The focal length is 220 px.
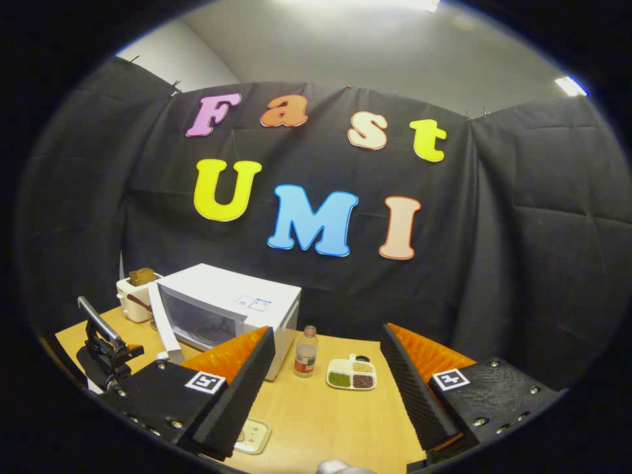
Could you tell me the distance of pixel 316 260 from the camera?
0.868 m

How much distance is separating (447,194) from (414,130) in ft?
1.255

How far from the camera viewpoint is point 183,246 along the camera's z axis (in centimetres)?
87.6

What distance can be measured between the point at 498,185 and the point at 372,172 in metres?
0.567

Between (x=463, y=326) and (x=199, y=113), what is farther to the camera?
(x=199, y=113)

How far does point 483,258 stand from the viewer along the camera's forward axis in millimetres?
636

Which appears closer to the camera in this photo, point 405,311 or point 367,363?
point 367,363

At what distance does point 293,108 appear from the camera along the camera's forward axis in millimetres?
819

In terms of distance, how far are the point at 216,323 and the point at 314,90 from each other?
4.026ft

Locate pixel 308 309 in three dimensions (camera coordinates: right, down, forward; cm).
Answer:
(-3.6, 35.9, 87.9)

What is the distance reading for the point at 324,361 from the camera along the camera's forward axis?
23.29 inches

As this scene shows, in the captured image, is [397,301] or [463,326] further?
[397,301]

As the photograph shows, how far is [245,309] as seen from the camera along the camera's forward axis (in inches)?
18.87

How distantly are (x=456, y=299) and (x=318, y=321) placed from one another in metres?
0.648

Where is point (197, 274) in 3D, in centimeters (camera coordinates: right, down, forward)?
(-41.0, 14.2, 63.4)

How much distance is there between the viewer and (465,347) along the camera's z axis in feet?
1.838

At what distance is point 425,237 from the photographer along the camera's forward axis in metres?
0.826

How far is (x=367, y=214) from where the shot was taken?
845 mm

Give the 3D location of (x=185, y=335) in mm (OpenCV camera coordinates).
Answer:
(-415, 346, 503)

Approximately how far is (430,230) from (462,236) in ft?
0.548

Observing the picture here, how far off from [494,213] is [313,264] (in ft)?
2.654
